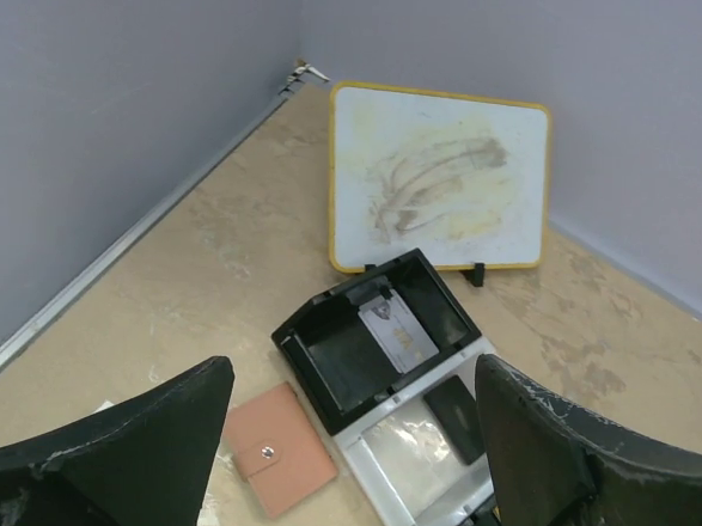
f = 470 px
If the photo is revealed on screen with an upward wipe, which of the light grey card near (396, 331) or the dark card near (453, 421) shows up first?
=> the dark card
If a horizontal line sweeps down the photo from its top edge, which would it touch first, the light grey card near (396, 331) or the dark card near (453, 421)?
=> the light grey card
